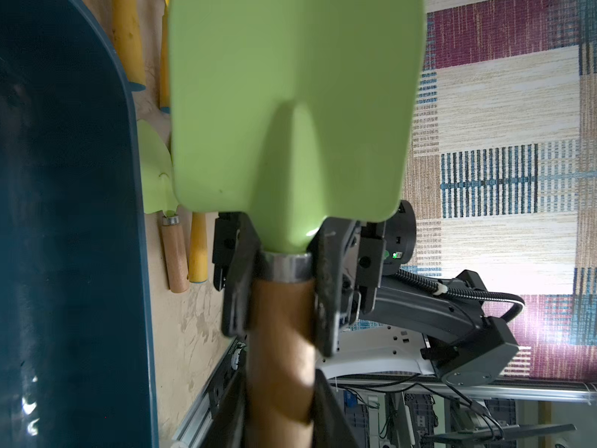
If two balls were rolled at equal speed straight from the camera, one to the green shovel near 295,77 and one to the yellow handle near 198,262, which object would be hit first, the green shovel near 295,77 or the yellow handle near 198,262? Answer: the green shovel
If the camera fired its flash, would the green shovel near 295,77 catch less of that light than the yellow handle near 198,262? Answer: no
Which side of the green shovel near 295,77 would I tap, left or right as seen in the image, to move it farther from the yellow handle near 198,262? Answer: left
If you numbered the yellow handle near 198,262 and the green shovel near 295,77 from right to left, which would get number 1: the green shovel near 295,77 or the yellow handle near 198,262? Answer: the green shovel
